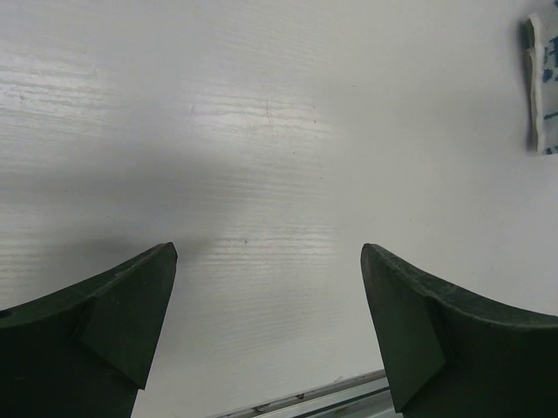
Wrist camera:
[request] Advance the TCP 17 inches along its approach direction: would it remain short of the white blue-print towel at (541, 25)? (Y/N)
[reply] N
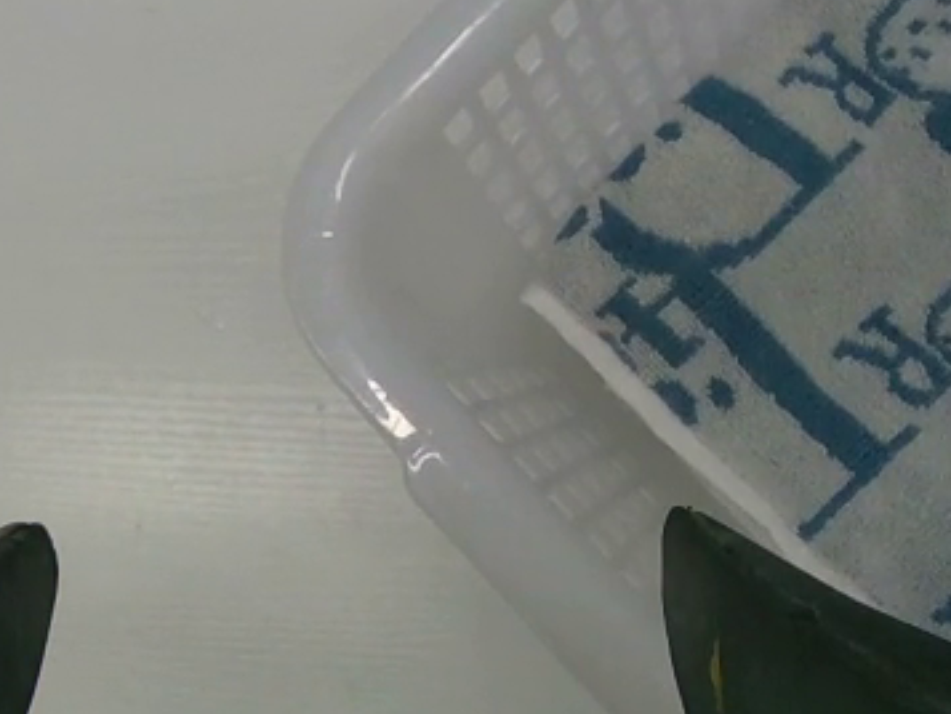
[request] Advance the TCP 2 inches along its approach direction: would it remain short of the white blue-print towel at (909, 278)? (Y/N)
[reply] Y
